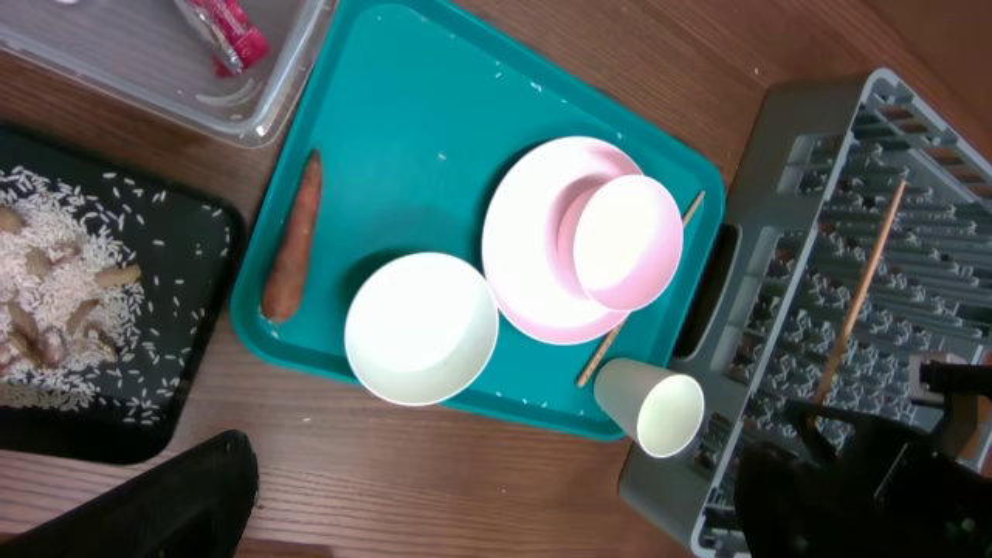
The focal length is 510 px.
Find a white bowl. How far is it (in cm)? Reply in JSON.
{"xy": [422, 326], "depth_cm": 40.7}
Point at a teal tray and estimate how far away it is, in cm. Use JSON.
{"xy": [436, 99], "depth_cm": 40.0}
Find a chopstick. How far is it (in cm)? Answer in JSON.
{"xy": [698, 202], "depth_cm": 52.5}
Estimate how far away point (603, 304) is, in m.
0.458
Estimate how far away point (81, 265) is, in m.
0.323
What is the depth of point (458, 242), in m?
0.427
